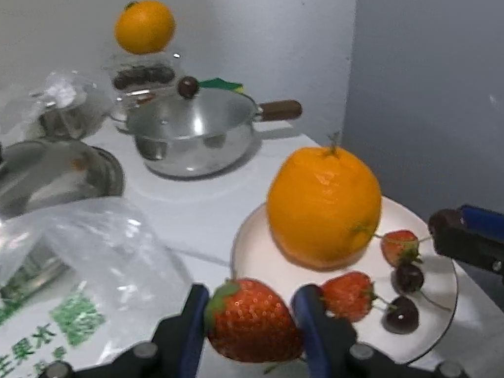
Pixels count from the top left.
hey, in this photo is the steel lidded pan seen at x=32, y=182 on the left or right side of the wooden handle? Left.
Relative to the photo, should the wooden handle be pushed down or up so it arrives at the white plate seen at x=445, y=315? Down.
Would the red strawberry seen at x=253, y=322 be too wide for fingers opened to 51 millimetres? (Y/N) N.
compared to the white plate seen at x=445, y=315, is the steel lidded pan seen at x=32, y=182 closer to or farther from the camera? Farther.
